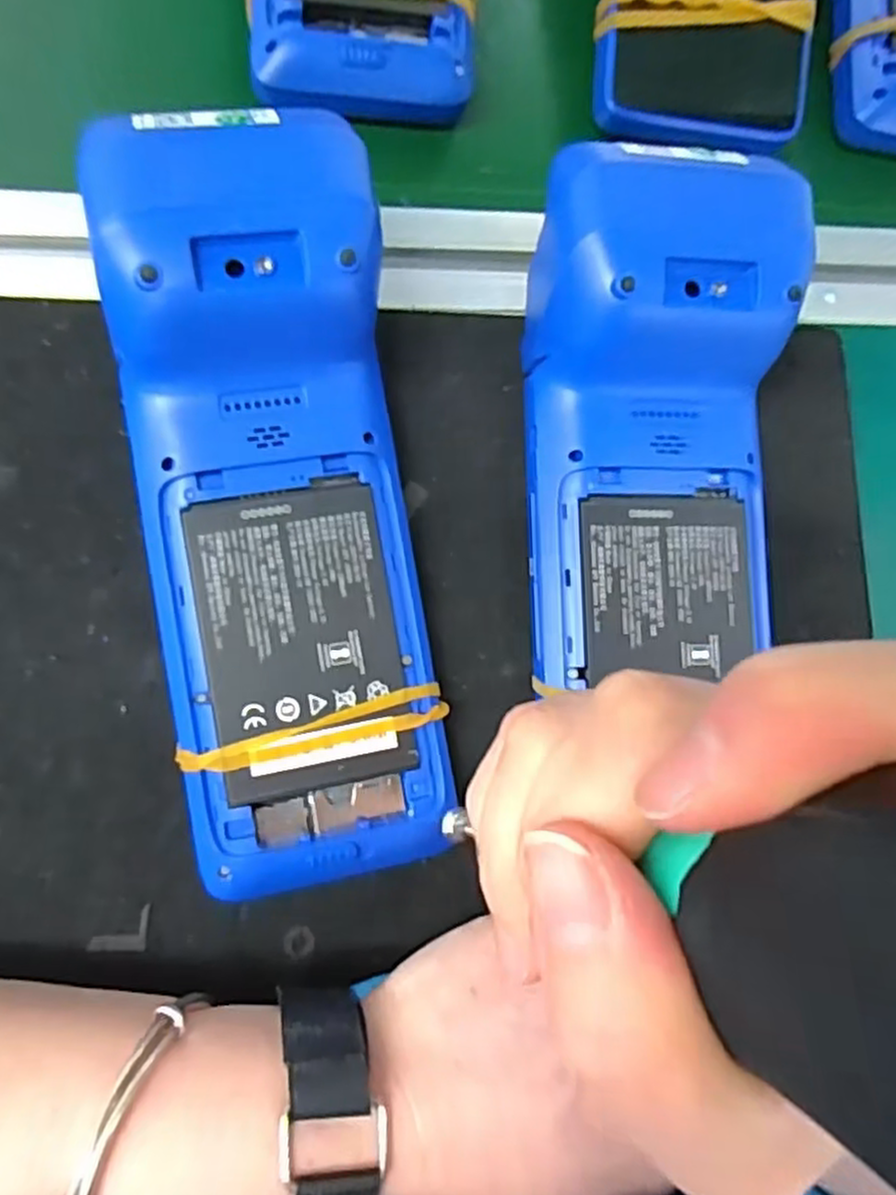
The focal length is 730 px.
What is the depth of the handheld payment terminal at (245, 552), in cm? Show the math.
Endpoints: (215, 112), (342, 880)
Physical span ≈ 23.0 cm
Span in the image = √((342 - 215)² + (880 - 112)²) = 778 px
Depth = focal length · physical span / span in the image = 730 · 23.0 / 778 = 21.6 cm
